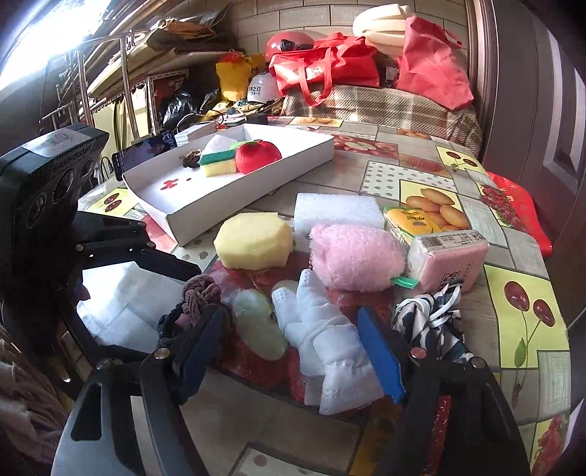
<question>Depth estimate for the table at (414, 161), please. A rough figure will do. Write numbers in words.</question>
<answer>Three hundred sixty-eight millimetres</answer>
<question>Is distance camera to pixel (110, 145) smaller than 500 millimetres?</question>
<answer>No</answer>
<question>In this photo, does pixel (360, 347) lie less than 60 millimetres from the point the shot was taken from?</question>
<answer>No</answer>
